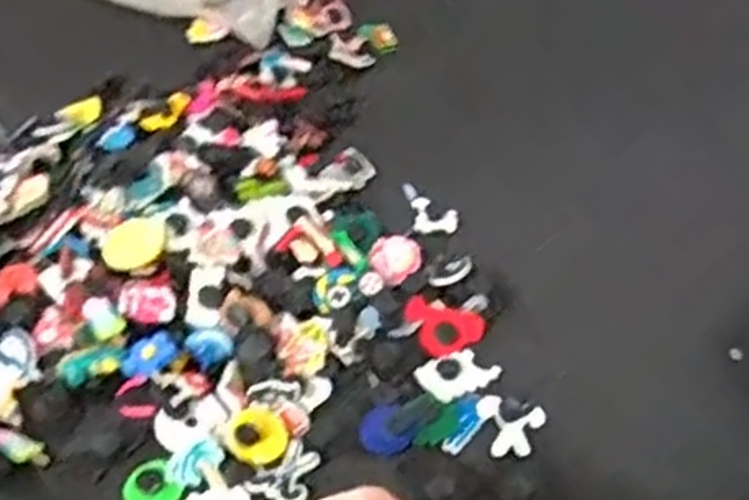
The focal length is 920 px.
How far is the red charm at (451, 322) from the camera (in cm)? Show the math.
Endpoints: (404, 321), (486, 321)
Real size ≈ 3.9 cm
Size in pixels = 486 − 404 = 82 px
Distance = focal length × real size ÷ size in pixels = 920 × 3.9 ÷ 82 = 43.8 cm
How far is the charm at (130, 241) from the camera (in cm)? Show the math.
Endpoints: (100, 245), (167, 245)
Real size ≈ 3.3 cm
Size in pixels = 167 − 100 = 67 px
Distance = focal length × real size ÷ size in pixels = 920 × 3.3 ÷ 67 = 45.3 cm
